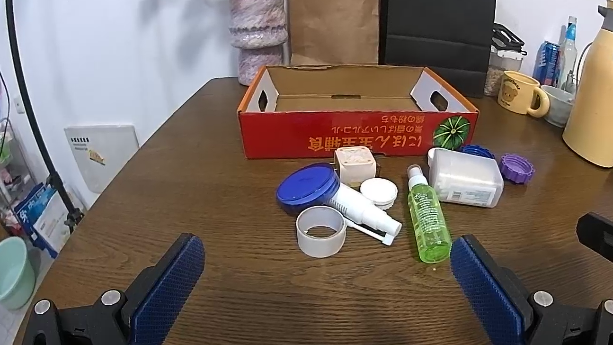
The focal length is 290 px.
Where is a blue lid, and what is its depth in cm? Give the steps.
Location: (314, 184)
Endpoints: (279, 201), (336, 173)
Span in the image = √((336 − 279)² + (201 − 173)²) = 64 px
Physical span ≈ 6.3 cm
Depth = focal length × physical span / span in the image = 290 × 6.3 / 64 = 28.5 cm
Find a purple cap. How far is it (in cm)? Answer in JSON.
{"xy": [516, 168], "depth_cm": 33.5}
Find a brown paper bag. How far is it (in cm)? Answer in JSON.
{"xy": [332, 6], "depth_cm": 58.4}
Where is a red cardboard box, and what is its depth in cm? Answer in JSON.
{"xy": [271, 122], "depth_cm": 35.3}
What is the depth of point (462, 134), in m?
0.38
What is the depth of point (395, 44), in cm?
57.5
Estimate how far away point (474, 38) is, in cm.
55.3
